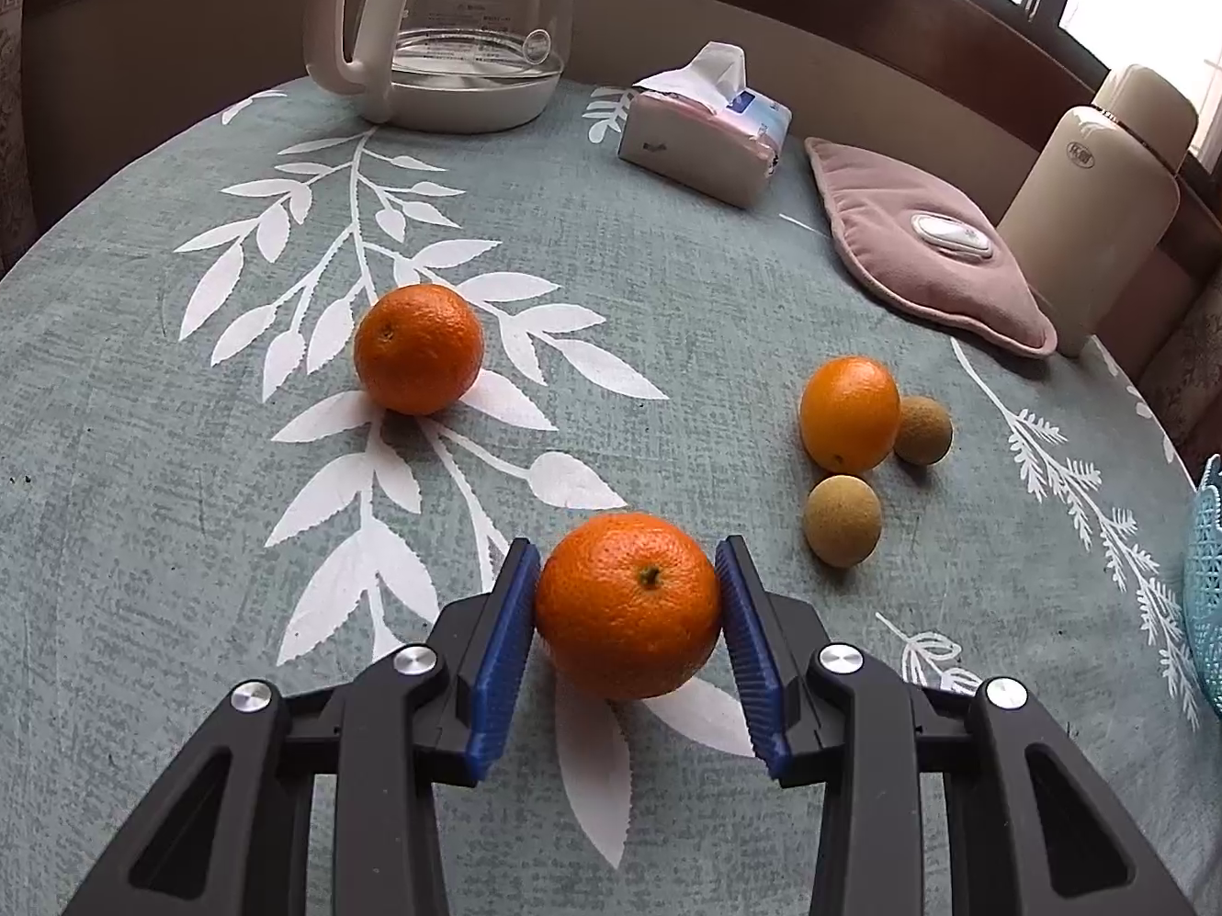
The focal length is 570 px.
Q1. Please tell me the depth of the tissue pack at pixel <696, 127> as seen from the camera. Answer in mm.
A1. approximately 304 millimeters

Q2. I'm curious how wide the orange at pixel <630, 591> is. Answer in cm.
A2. approximately 3.6 centimeters

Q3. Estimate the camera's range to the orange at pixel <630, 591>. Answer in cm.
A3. approximately 10.0 centimeters

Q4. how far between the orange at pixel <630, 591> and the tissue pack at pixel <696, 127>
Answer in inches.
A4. approximately 11.4 inches

